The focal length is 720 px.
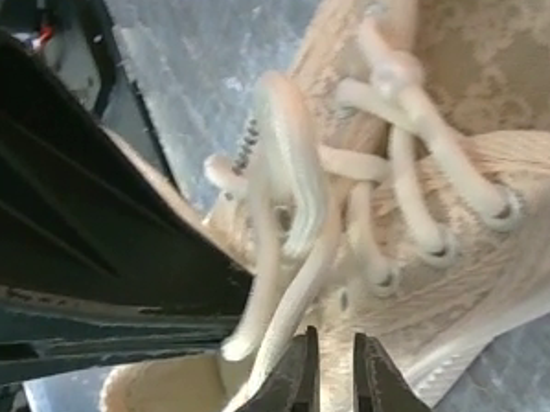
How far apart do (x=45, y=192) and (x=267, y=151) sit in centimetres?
4.6

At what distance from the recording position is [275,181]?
159mm

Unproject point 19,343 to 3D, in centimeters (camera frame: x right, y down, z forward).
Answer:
(-4.5, 2.5, 13.1)

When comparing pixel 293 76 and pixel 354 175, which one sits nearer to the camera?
pixel 354 175

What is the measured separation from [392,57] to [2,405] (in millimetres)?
966

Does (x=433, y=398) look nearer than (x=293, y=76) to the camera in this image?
No

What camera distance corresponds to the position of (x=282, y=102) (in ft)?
0.480

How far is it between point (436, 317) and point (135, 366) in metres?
0.117

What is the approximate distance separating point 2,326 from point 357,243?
2.65 inches

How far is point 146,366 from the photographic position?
0.750 ft

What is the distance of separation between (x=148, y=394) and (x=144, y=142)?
7.54 inches

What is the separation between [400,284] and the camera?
14.4 cm

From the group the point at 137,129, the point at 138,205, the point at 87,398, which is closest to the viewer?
the point at 138,205

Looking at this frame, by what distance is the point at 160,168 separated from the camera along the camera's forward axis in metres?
0.386

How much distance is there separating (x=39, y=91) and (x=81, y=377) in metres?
0.503

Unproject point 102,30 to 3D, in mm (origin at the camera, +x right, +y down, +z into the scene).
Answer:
(-95, -97, 418)

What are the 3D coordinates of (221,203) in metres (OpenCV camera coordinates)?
(-0.013, 0.000, 0.179)

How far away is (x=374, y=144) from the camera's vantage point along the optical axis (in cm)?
14.7

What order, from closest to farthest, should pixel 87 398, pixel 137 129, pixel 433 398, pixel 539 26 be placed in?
pixel 539 26, pixel 433 398, pixel 137 129, pixel 87 398

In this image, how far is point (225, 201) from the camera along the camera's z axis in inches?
6.98

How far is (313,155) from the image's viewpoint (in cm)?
14.4

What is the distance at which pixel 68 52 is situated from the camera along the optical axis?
43.8 centimetres

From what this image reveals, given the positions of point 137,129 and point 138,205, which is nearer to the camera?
point 138,205
